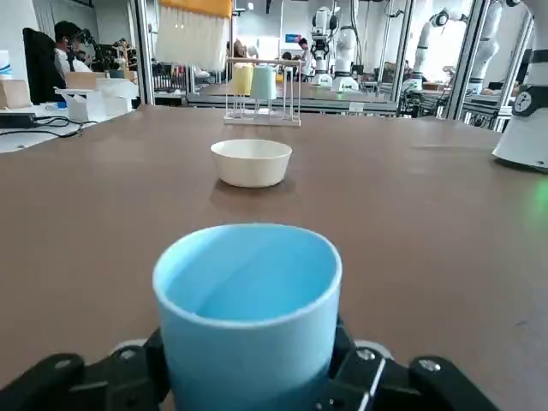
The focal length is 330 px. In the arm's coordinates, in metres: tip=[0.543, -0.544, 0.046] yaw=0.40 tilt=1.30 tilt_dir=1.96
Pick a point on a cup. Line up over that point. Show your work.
Cup: at (249, 309)
Where the gripper would land: (257, 390)
Gap right in the picture ≈ -0.004 m
Gap up in the picture ≈ 0.007 m
Picture right, in the arm's axes = (cos(yaw), sin(yaw)) = (cos(0.40), sin(0.40)) = (0.921, 0.389)
Picture up, in the arm's axes = (-sin(yaw), cos(yaw)) = (-0.389, 0.921)
Move = gap right · picture right + gap up · picture up = -0.004 · (0.921, 0.389) + 0.007 · (-0.389, 0.921) = (-0.006, 0.005) m
Goal = tip + move = (0.543, -0.544) + (-0.006, 0.005) = (0.537, -0.539) m
Distance to move = √((-0.006)² + 0.005²) = 0.008 m
Lined up before moving (within 0.02 m)? 0.008 < 0.02, so yes
